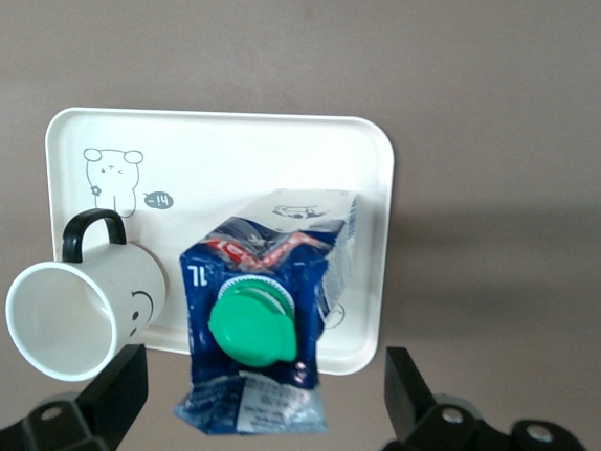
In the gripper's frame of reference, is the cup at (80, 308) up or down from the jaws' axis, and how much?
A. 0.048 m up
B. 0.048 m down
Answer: B
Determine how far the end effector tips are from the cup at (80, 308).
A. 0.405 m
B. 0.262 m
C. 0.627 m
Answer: B
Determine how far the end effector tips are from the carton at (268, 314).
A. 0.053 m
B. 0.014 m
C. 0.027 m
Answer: C
